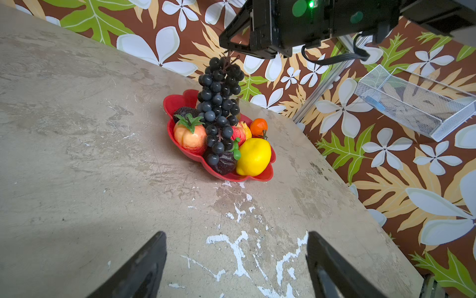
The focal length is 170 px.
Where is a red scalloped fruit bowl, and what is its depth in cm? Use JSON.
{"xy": [174, 101], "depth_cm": 32.7}
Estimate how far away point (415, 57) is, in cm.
60.6
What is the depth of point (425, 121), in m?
0.48
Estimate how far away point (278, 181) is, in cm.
41.5
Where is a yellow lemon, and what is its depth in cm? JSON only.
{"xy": [255, 149], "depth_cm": 31.2}
